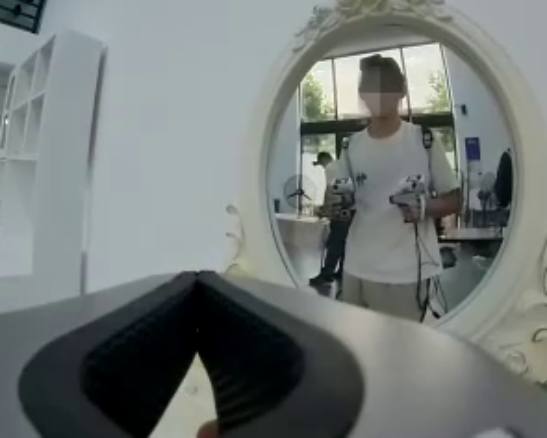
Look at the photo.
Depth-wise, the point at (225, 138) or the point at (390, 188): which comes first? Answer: the point at (390, 188)
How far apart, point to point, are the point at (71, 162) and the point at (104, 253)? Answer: 44.6 centimetres
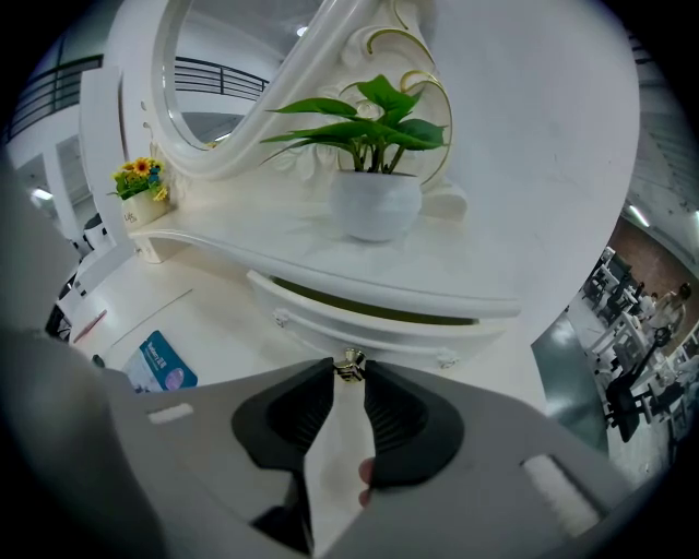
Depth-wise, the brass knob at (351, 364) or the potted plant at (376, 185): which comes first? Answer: the potted plant
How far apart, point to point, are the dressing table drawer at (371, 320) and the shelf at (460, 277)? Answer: 5.7 centimetres
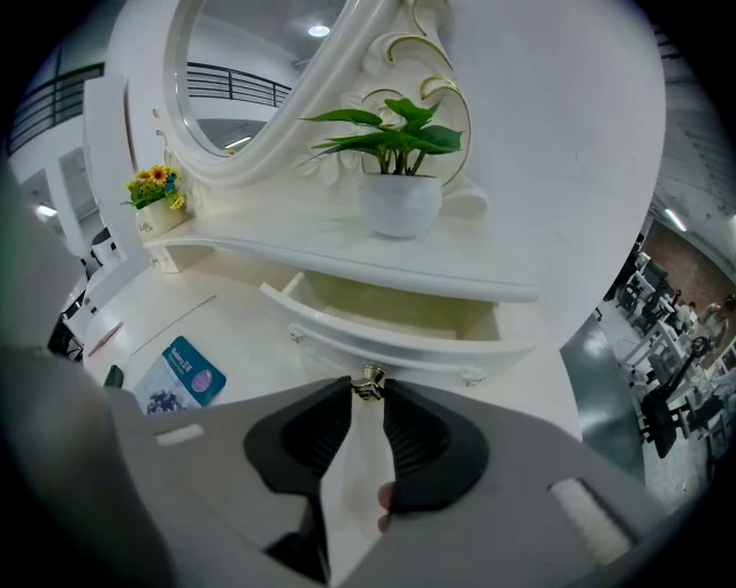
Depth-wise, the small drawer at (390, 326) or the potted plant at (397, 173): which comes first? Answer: the potted plant
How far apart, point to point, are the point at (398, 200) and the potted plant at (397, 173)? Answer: 2.0 centimetres
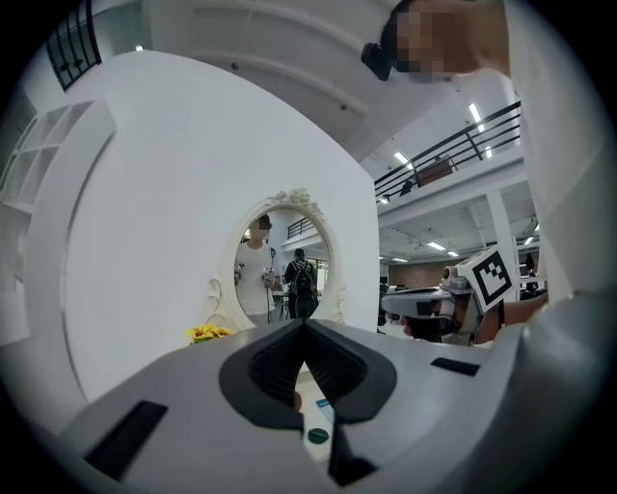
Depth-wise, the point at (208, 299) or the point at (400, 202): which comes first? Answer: the point at (208, 299)
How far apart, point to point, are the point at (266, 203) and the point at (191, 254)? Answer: 35.2 centimetres
